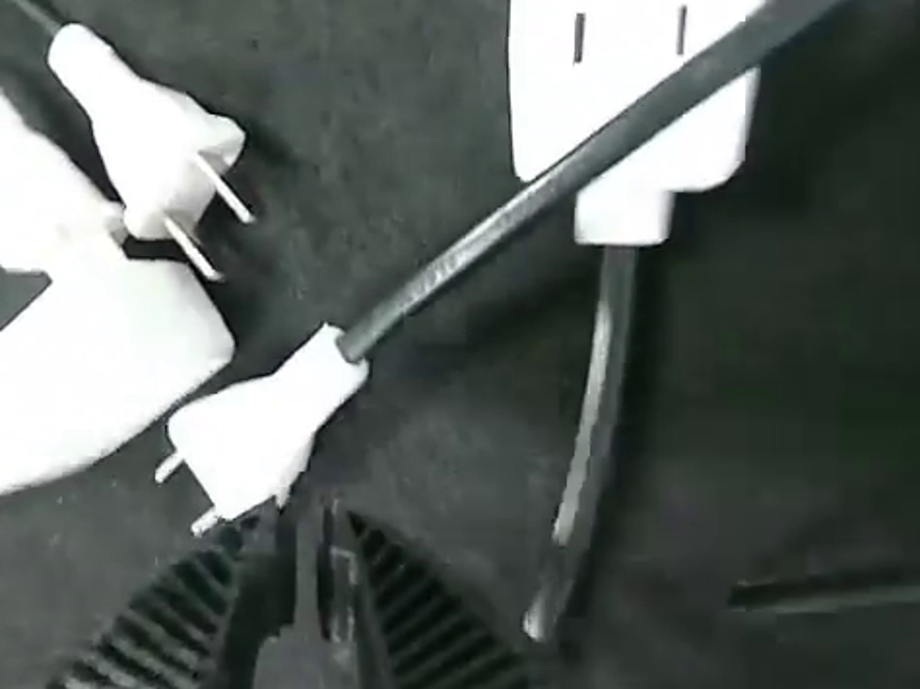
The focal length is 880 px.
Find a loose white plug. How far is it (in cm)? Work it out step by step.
Pixel: (261, 435)
Edges: (195, 476), (368, 376)
Span in the image = √((368 − 195)² + (476 − 376)²) = 200 px
Real span ≈ 3.5 cm
Distance from the camera = focal length × real span ÷ span in the image = 880 × 3.5 ÷ 200 = 15.4 cm
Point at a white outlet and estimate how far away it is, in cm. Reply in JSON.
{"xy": [639, 53], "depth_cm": 11.0}
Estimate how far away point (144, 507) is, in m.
0.179
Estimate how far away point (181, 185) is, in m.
0.148
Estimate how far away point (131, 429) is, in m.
0.168
